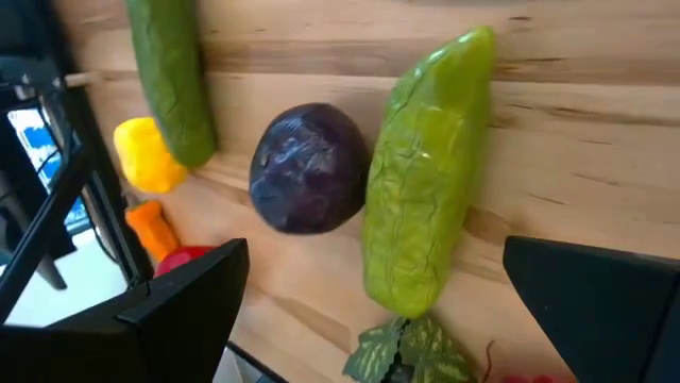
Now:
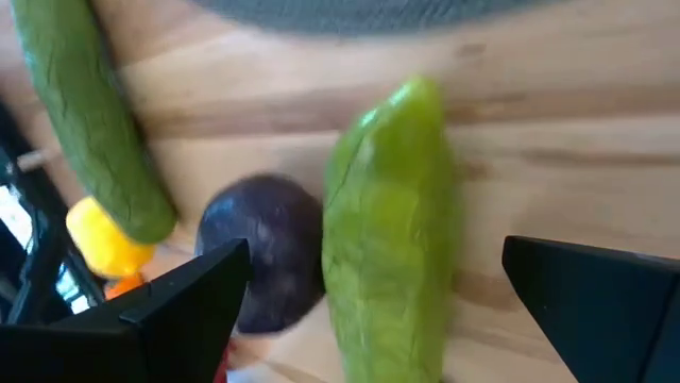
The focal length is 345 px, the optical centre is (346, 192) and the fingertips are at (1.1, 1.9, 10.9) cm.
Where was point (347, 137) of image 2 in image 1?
[413, 70]
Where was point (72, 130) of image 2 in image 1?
[151, 45]
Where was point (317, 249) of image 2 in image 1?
[364, 168]
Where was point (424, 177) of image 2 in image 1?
[471, 108]
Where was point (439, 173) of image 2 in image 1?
[481, 109]
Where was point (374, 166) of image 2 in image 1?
[433, 93]
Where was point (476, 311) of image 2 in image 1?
[479, 244]
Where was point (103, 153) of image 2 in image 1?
[172, 71]
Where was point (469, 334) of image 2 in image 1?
[469, 269]
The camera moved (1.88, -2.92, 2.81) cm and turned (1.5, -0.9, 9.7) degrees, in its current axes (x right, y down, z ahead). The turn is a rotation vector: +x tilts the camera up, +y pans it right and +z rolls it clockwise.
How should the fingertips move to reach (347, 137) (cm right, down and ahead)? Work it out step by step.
Same point in image 1: (413, 70)
Lens distortion: small
Corrected for the turn = (413, 70) rotated by (-1.5, 0.9, -9.7) degrees = (397, 70)
Parallax in y = 70 - 137 = -67 px
Pixels from centre = 70 - 192 = -122 px
Depth = (focal length * move down - pixels from centre * move ahead) / parallax = (345 * (-2.92) - (-122) * 2.81) / (-67) = (-1007.4 - (-342.82)) / (-67) = -664.58 / (-67) = 9.9 cm
Right of the camera = (x - centre x) * depth / focal length = (347 - 346) * 9.9 / 345 = 0.0 cm
Down from the camera = (y - centre y) * depth / focal length = (137 - 192) * 9.9 / 345 = -1.6 cm
From the fingertips = (right, down, depth) - fingertips = (0.0, -1.6, 9.9) - (1.1, 1.9, 10.9) = (-1.1, -3.5, -1.0) cm
Would the fingertips close on that exact spot? no
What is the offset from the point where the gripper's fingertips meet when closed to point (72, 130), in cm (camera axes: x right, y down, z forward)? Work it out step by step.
Same point in image 1: (151, 45)
Lens distortion: small
Corrected for the turn = (151, 45) rotated by (-1.5, 0.9, -9.7) degrees = (139, 90)
Parallax in x = 139 - 72 = 67 px
Pixels from centre = 139 - 346 = -207 px
Depth = (focal length * move right - pixels from centre * move ahead) / parallax = (345 * 1.88 - (-207) * 2.81) / 67 = (648.6 - (-581.67)) / 67 = 1230.27 / 67 = 18.4 cm
Right of the camera ≈ -14.8 cm
Down from the camera ≈ -3.4 cm
From the fingertips = (right, down, depth) - fingertips = (-14.8, -3.4, 18.4) - (1.1, 1.9, 10.9) = (-15.9, -5.3, 7.5) cm
Would the fingertips close on that exact spot? no
